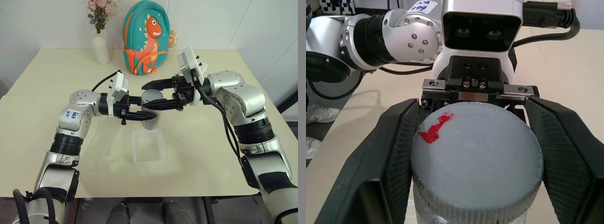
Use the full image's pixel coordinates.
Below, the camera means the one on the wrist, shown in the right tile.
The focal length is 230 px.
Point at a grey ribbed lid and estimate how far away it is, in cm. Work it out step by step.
Location: (476, 160)
Endpoints: (411, 163), (543, 163)
Size in the image = 543 - 411 = 132 px
Real size: about 4.4 cm
Depth = focal length * real size / size in the image = 230 * 4.4 / 132 = 7.7 cm
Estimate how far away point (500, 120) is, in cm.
9.0
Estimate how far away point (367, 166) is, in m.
0.060
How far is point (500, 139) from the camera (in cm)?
8.3
